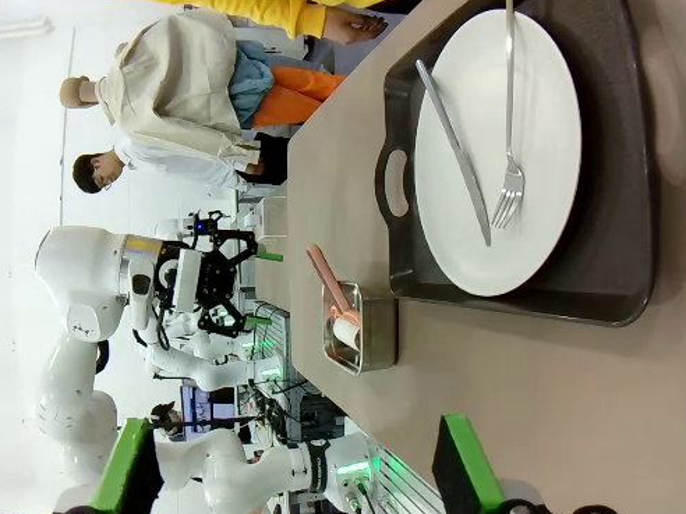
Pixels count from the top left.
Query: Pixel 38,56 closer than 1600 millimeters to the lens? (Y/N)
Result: N
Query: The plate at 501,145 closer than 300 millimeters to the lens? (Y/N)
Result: N
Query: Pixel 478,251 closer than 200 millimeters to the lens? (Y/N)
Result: N
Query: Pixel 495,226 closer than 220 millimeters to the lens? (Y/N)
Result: N
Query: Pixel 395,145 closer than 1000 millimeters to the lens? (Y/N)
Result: Y
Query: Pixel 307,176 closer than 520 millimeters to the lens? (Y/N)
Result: N
